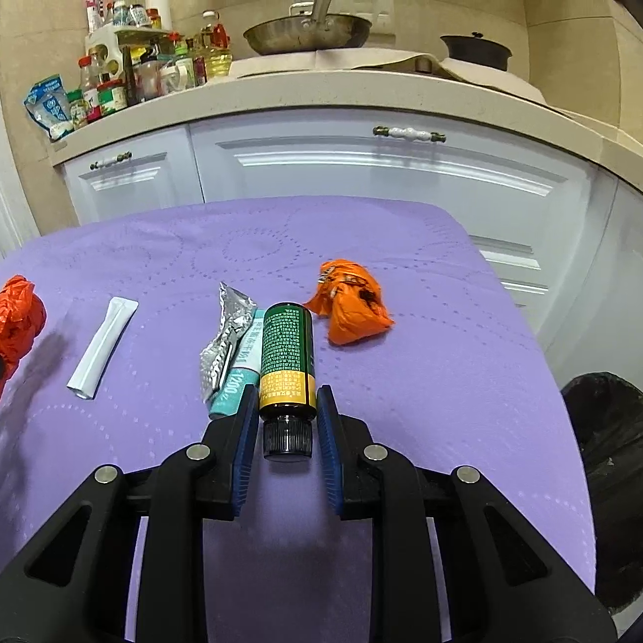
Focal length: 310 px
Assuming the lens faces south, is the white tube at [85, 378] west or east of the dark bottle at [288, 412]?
east
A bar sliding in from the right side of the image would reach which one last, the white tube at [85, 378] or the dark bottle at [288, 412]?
the white tube
